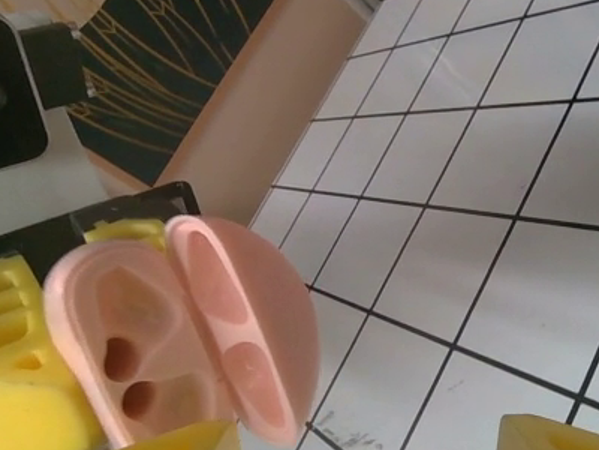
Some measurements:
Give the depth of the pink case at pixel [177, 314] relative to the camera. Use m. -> 0.12 m
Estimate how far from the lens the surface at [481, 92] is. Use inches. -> 20 in
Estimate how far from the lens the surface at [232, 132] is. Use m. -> 0.80 m
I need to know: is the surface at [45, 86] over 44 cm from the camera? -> No
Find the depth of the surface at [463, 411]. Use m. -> 0.35 m
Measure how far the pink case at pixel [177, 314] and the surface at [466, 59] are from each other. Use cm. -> 51 cm
